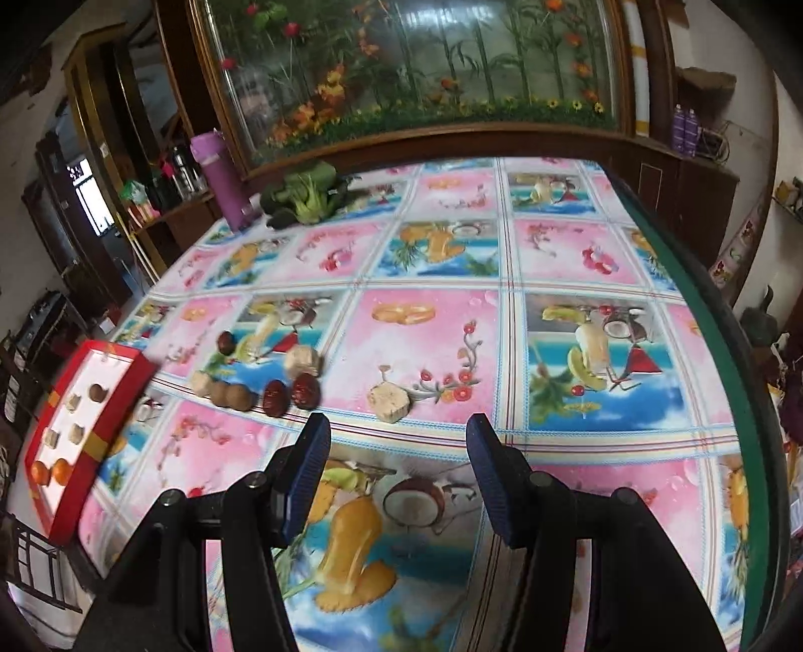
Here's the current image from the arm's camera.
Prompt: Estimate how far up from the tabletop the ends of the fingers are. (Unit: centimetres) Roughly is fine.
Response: 5 cm.

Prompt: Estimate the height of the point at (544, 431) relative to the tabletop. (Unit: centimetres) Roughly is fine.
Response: 0 cm.

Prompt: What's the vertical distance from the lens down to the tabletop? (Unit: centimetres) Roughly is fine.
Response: 17 cm.

